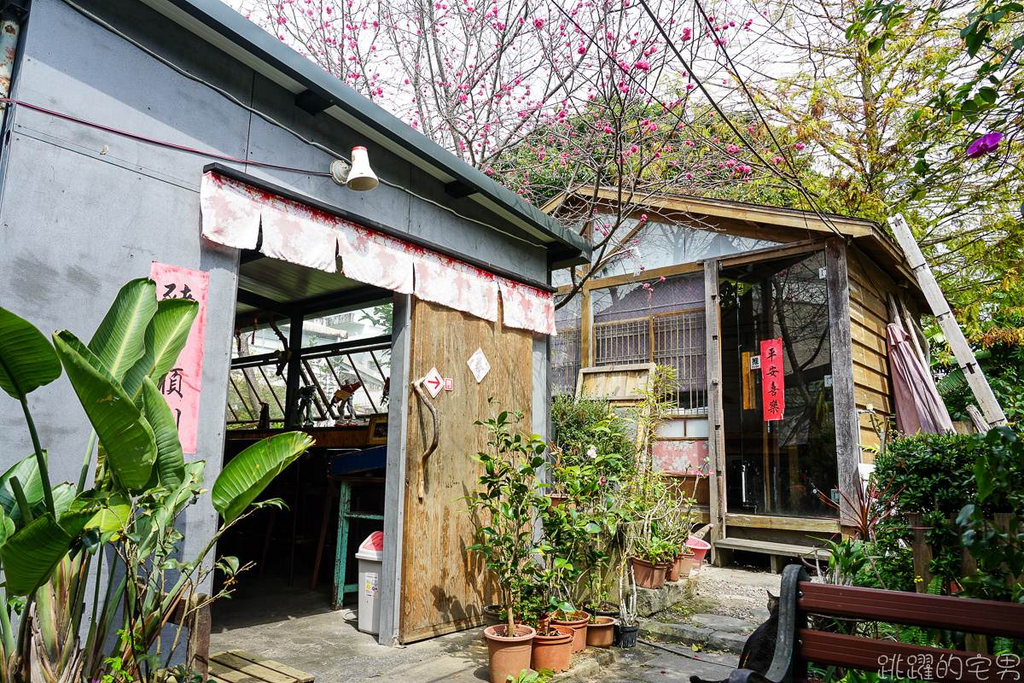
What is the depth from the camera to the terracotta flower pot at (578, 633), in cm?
461.7
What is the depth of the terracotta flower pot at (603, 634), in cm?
484.0
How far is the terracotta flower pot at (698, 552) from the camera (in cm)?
712.5
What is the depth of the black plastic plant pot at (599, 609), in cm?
508.6
